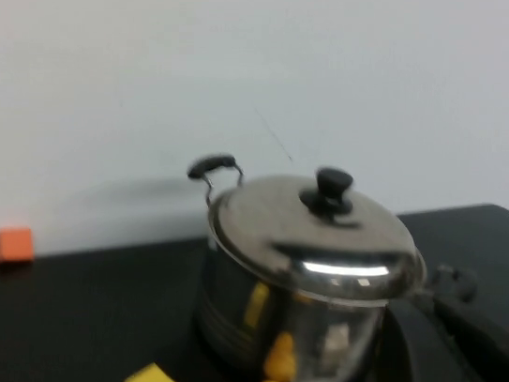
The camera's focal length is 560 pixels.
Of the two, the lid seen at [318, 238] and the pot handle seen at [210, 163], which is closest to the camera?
The lid
